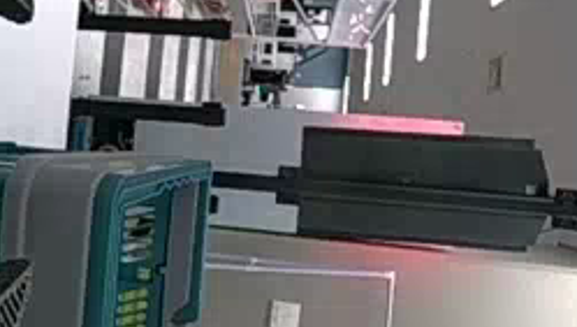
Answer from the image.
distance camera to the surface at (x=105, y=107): 6ft.
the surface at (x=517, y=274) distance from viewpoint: 7ft.
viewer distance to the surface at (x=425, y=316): 7ft.
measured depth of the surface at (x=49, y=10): 2ft.
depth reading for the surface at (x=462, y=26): 16ft.
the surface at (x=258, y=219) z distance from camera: 7ft.
